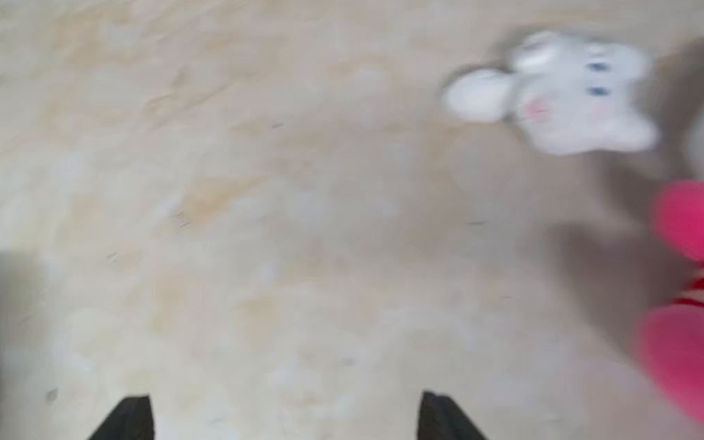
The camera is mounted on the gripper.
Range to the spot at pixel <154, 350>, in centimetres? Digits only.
27.2

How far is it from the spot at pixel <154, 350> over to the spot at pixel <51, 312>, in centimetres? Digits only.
7.7

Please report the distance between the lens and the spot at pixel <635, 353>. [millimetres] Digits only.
282

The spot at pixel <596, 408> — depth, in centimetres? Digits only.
27.3

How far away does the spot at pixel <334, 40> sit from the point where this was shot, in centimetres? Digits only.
34.7

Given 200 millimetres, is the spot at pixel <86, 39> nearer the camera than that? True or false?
false

